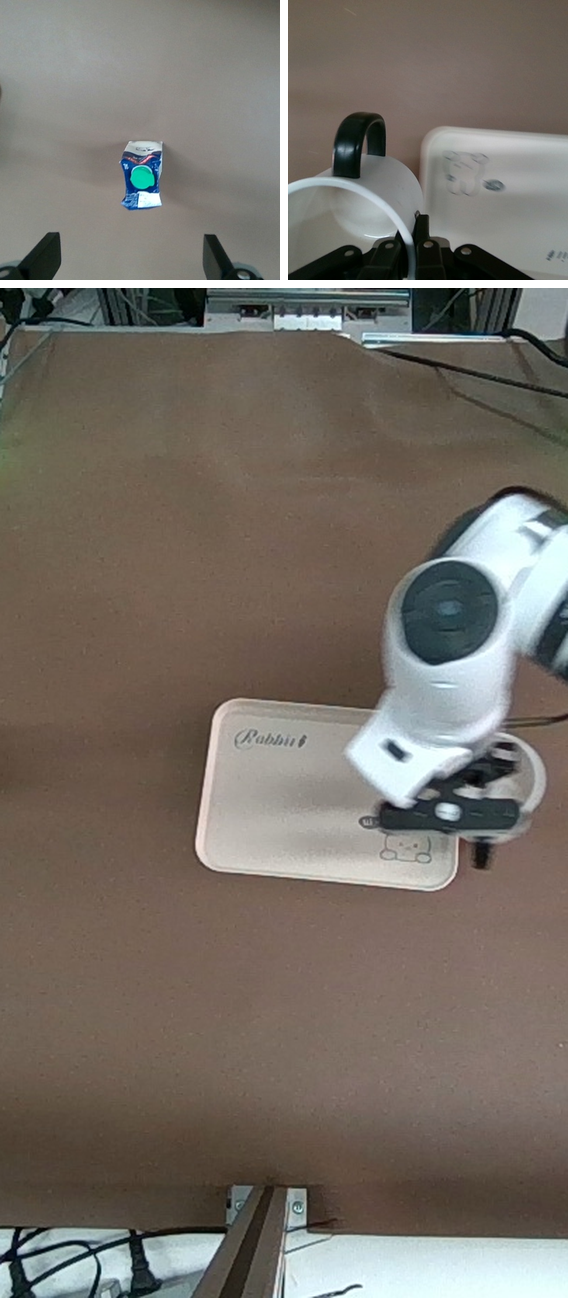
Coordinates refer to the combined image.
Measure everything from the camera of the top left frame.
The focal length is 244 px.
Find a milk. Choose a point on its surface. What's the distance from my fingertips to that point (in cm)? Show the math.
Where the fingertips would meet: pixel (134, 239), depth ≈ 16.4 cm
Milk: pixel (143, 176), depth ≈ 35.0 cm
Ahead = object depth - fingertip depth = 35.0 - 16.4 = 18.6 cm
Right of the fingertips ≈ 0.1 cm
Down from the fingertips ≈ -2.4 cm
Straight-line distance = √(ahead² + right² + down²) = √(18.6² + 0.1² + (-2.4)²) = 18.8 cm
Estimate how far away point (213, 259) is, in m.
0.122
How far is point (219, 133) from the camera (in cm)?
52.8
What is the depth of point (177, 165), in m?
0.546
